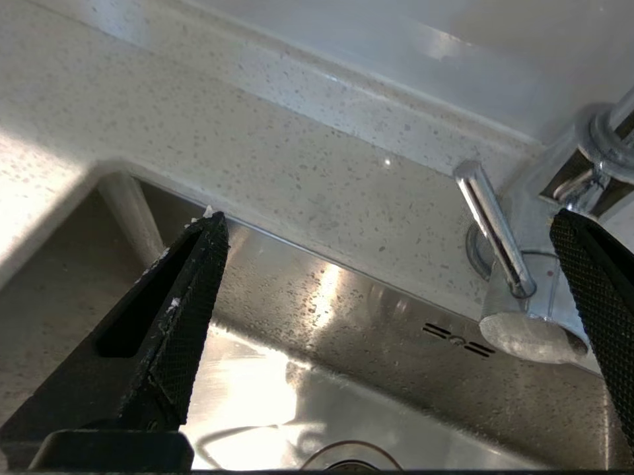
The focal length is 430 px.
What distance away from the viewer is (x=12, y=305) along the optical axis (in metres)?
0.26

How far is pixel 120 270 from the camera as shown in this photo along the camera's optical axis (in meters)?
0.34

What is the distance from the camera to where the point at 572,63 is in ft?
0.71

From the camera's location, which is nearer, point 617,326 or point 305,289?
point 617,326

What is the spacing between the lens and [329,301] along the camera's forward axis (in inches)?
12.63

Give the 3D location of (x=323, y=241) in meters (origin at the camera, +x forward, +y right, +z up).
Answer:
(0.273, 0.004, -0.002)

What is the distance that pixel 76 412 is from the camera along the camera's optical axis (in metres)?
0.07

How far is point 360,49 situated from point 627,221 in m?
0.21

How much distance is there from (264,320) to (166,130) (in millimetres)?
191

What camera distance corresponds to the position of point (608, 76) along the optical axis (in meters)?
0.21

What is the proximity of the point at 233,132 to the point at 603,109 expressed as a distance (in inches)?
8.76

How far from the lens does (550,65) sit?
22.2cm

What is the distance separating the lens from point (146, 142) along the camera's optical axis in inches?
11.47

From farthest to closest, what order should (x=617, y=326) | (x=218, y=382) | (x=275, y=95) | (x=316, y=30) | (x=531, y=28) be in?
(x=218, y=382) > (x=275, y=95) > (x=316, y=30) > (x=531, y=28) > (x=617, y=326)

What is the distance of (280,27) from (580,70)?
6.99 inches

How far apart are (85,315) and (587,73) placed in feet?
1.18

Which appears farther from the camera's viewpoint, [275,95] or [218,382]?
[218,382]

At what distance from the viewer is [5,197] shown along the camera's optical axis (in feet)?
0.86

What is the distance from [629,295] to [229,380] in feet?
1.33

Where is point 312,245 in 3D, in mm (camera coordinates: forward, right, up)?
(273, -3, -5)

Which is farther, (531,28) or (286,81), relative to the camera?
(286,81)

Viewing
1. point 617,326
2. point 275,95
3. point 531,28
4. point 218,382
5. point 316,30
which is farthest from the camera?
point 218,382

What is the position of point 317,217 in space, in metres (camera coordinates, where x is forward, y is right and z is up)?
(0.279, 0.000, 0.013)
